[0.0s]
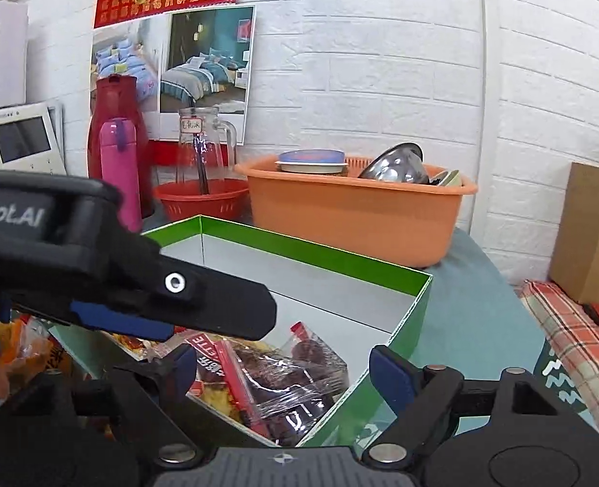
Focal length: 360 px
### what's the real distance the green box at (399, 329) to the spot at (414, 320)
4.7 centimeters.

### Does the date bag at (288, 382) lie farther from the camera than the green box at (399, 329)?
No.

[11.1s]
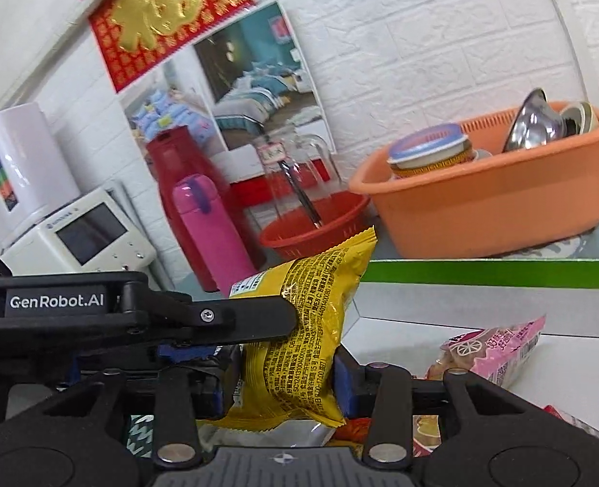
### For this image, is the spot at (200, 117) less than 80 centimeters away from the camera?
Yes.

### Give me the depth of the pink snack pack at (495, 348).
17.9 centimeters.

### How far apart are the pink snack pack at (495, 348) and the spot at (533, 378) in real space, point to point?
6.0 centimeters.

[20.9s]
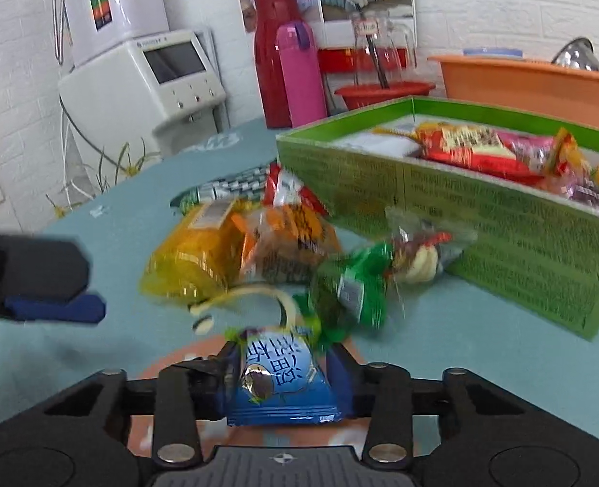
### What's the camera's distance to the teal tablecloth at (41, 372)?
18.2 centimeters.

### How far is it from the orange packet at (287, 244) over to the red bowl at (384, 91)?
42.1 centimeters.

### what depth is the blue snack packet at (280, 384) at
11.9 centimeters.

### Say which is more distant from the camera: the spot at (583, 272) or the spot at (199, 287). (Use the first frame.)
The spot at (583, 272).

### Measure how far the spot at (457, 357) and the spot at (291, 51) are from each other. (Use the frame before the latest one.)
50.1 centimeters.

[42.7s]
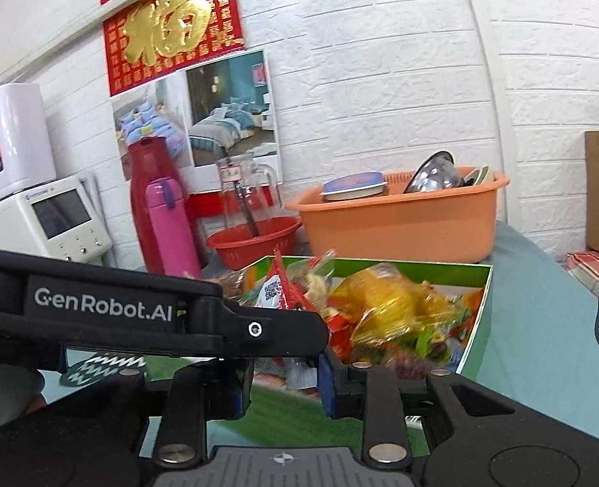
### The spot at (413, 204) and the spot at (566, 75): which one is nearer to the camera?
The spot at (413, 204).

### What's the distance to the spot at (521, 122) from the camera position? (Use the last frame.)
58.1 centimeters.

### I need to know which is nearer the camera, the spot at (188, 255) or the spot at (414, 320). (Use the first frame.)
The spot at (414, 320).

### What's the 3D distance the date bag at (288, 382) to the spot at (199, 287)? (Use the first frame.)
9.7 centimeters.

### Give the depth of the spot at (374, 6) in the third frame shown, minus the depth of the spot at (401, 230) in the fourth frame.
12.3 centimeters.

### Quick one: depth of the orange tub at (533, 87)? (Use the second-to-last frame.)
33.8 centimeters.

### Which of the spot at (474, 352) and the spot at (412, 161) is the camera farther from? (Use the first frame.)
The spot at (412, 161).

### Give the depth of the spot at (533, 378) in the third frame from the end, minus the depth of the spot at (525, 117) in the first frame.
-35.9 centimeters.

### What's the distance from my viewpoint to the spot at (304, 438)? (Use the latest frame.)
19.4 centimeters.

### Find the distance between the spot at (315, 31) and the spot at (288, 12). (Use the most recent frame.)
7.0 centimeters.

